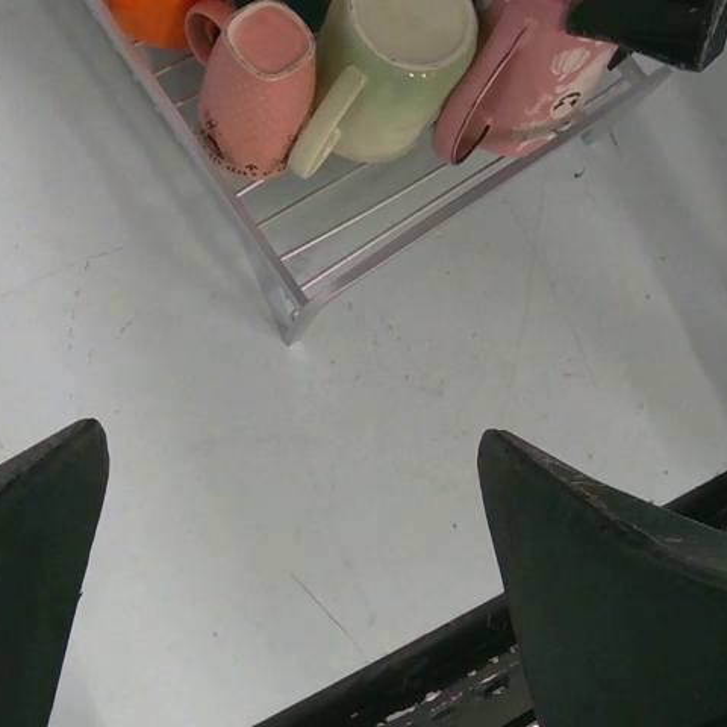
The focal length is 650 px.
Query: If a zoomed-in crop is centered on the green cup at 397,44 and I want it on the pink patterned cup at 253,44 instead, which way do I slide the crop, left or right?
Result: Left
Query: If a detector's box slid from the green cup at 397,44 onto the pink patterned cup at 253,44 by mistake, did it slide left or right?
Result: Left
